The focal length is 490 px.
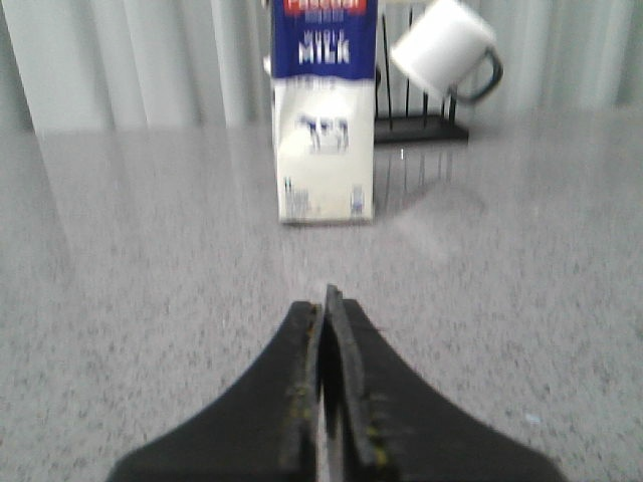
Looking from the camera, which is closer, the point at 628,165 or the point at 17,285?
the point at 17,285

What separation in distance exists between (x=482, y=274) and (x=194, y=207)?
0.251 meters

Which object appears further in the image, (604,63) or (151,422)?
(604,63)

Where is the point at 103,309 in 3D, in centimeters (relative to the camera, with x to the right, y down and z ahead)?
(-12.9, 5.4, 29.2)

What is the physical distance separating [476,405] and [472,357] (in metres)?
0.031

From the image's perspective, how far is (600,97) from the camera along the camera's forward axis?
2.541ft

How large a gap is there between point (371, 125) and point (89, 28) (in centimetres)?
54.4

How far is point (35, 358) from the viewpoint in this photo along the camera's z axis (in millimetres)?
252

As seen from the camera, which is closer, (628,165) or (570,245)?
(570,245)

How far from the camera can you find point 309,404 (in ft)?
0.244

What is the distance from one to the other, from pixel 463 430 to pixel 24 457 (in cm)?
20.1

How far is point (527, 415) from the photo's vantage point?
0.206 metres

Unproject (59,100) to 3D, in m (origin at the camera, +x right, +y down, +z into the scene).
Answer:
(-0.388, -0.174, 0.734)

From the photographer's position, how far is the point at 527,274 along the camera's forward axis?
30.9cm

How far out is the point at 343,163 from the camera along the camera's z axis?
0.365 m

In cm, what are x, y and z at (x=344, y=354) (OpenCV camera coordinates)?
(0.4, 2.5, 9.0)

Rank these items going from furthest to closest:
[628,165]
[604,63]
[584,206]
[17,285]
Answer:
[604,63], [628,165], [584,206], [17,285]

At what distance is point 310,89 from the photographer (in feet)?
1.137

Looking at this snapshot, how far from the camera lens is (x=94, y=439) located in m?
0.204

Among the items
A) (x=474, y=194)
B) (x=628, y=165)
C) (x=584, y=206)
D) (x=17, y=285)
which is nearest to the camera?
(x=17, y=285)

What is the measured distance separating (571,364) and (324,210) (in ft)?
0.660

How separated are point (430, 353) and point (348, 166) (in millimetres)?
165

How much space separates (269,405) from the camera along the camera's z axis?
0.072 meters
